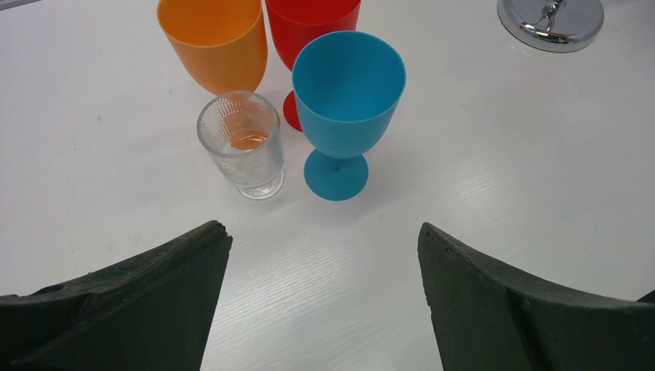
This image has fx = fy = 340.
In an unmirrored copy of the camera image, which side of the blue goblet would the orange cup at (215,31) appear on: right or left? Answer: left
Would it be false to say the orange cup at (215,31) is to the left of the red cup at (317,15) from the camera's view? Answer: no
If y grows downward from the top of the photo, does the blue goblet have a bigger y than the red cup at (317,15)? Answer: yes
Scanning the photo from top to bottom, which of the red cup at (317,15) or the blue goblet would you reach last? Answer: the blue goblet
